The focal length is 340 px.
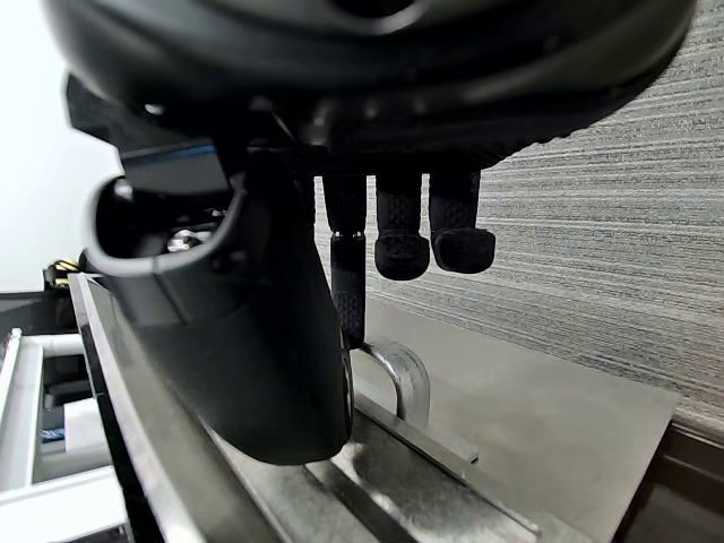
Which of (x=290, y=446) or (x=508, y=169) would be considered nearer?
(x=290, y=446)

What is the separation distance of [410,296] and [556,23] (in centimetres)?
79.3

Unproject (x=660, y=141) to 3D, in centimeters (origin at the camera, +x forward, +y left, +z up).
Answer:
(49.8, -43.0, 20.1)

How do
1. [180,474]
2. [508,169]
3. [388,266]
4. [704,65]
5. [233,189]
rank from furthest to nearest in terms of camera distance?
[508,169]
[704,65]
[388,266]
[180,474]
[233,189]

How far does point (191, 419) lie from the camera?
123mm

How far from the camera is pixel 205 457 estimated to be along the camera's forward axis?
11.0 cm

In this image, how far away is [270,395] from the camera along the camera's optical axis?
65 mm

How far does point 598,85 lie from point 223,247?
60mm

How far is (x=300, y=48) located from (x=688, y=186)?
2.101 ft

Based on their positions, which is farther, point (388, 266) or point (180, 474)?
point (388, 266)

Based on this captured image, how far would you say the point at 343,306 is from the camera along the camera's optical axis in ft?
0.50

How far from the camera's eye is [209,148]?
0.169 ft

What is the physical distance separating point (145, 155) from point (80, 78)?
12mm

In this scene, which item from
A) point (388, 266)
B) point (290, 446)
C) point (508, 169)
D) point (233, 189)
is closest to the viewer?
point (233, 189)

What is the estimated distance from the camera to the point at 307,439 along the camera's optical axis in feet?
0.25

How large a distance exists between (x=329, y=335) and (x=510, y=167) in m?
0.68

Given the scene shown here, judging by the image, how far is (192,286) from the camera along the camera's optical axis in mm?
49

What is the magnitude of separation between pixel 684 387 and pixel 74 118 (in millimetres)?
655

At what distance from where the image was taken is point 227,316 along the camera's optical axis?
53mm

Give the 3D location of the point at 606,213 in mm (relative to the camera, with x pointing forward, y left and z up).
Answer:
(546, -382, 103)

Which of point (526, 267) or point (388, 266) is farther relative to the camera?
point (526, 267)

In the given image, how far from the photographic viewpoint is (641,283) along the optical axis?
51.3 cm

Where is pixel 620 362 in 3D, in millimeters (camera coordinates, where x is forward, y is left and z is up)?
(531, -393, -134)
